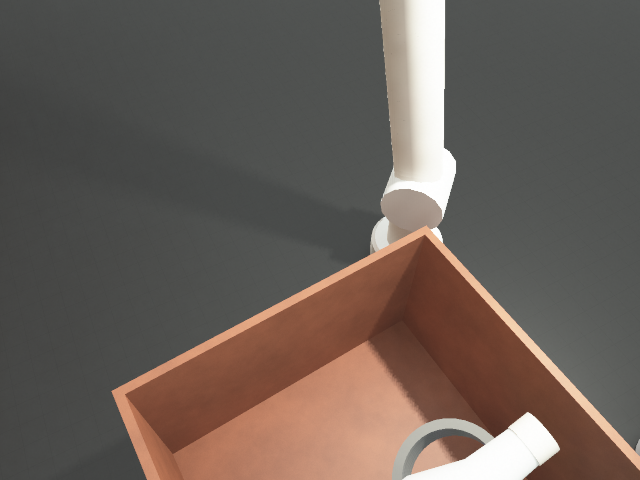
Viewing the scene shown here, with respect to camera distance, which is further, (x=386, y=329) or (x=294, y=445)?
(x=386, y=329)

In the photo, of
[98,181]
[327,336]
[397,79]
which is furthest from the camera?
[98,181]

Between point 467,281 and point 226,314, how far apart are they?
0.973ft

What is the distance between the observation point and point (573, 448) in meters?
0.436

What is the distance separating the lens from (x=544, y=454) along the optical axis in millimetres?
355

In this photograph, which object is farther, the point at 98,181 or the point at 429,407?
the point at 98,181

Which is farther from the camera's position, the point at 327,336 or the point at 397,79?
the point at 327,336

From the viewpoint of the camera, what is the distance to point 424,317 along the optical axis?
57.4 cm

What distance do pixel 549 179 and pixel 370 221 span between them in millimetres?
267

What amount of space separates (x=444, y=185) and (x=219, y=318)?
0.296 meters

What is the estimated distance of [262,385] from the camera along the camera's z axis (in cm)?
54.1

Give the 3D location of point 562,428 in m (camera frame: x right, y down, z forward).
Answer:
(0.195, 0.152, 0.437)

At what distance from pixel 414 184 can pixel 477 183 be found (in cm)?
25.1

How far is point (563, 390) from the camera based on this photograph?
0.413 m

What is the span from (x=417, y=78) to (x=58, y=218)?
0.517 meters

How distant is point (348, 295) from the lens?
49.9cm

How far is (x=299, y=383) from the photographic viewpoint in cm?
58.5

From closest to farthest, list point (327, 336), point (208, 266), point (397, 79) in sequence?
1. point (397, 79)
2. point (327, 336)
3. point (208, 266)

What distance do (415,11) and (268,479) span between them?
43.9cm

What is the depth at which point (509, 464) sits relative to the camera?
353 mm

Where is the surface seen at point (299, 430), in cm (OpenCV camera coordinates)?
(-2.1, 19.5, 55.6)

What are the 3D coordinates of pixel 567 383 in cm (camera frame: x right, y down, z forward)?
(18.8, 10.9, 41.3)

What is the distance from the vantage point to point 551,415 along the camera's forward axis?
1.453 feet
